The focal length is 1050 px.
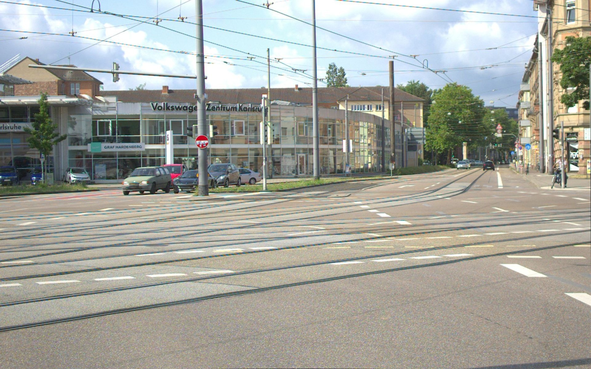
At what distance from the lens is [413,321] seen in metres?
10.5

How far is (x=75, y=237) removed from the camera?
2247cm

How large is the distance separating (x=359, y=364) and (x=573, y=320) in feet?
10.7

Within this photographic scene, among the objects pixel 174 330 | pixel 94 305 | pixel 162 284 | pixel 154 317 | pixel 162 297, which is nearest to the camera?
pixel 174 330

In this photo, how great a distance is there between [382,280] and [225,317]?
3.61 metres

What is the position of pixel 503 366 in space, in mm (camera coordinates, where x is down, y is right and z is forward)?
(1455, 1654, 8313)

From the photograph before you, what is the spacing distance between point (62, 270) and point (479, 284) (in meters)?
6.13

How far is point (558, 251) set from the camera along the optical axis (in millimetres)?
17831

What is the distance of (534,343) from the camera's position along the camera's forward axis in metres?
9.36

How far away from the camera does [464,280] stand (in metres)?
13.6

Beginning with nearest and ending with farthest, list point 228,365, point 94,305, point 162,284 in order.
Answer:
point 228,365
point 94,305
point 162,284

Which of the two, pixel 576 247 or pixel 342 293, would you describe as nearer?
pixel 342 293

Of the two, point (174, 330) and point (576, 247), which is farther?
point (576, 247)

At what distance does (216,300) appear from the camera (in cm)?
1179

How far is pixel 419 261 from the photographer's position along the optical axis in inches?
635

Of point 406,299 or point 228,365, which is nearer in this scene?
point 228,365

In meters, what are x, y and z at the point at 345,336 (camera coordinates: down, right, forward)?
(1.41, 0.47, 9.56)

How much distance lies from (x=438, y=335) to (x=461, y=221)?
17375mm

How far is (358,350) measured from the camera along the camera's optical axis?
8865 millimetres

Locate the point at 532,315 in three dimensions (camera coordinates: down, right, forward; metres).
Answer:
(1.38, 2.47, 10.91)

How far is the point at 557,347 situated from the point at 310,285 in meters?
4.50

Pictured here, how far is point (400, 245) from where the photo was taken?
63.4 ft

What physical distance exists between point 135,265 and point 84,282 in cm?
248
